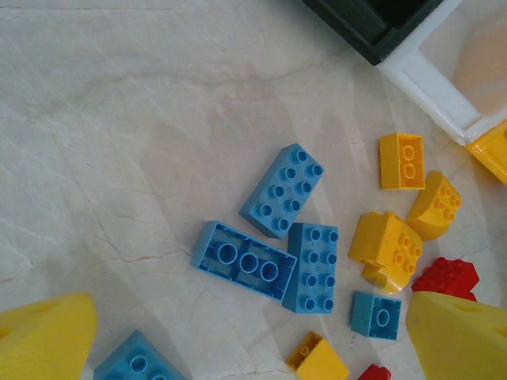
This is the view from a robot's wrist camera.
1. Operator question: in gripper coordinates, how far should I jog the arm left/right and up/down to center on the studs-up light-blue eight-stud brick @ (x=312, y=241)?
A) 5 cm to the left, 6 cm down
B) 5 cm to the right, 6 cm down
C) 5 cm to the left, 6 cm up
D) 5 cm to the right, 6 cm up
B
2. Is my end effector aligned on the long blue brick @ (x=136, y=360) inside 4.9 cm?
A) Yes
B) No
B
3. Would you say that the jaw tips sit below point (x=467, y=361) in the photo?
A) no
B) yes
A
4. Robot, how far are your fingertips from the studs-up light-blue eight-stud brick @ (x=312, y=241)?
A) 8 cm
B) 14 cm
B
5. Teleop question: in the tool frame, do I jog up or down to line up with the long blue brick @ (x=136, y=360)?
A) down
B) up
A
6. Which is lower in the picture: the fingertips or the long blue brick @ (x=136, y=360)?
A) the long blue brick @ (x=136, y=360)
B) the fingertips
A
